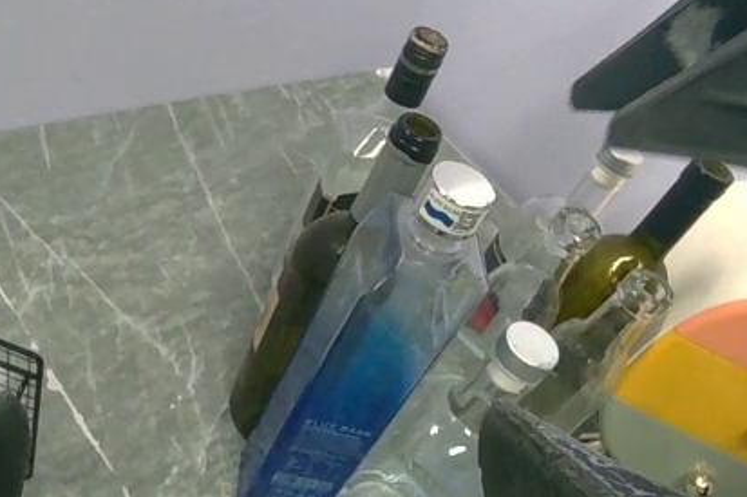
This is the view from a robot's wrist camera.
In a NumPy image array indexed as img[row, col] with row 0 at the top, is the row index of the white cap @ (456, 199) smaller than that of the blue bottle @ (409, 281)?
yes

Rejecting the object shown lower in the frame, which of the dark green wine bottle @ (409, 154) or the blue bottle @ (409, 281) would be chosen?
the dark green wine bottle

